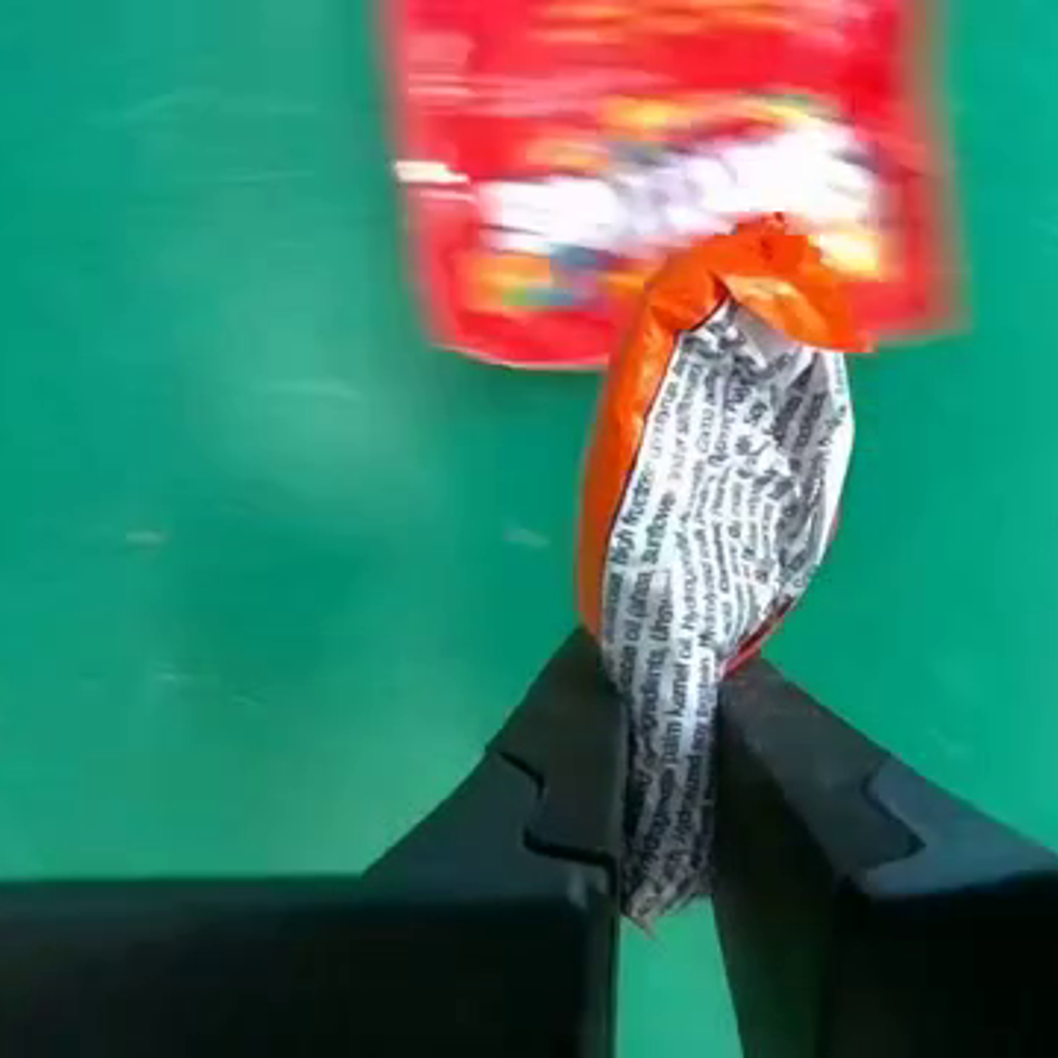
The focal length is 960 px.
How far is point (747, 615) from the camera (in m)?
0.087
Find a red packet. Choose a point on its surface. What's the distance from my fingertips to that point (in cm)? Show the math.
Where the fingertips would meet: pixel (684, 687), depth: about 10.9 cm
Red packet: pixel (612, 121), depth: about 14.5 cm
Ahead = object depth - fingertip depth = 14.5 - 10.9 = 3.6 cm
Right of the fingertips: about -0.7 cm
Down from the fingertips: about -8.0 cm
Distance = sqrt(ahead^2 + right^2 + down^2) = sqrt(3.6^2 + (-0.7)^2 + (-8.0)^2) = 8.8 cm
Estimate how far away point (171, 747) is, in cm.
15.8
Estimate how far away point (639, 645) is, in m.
0.085
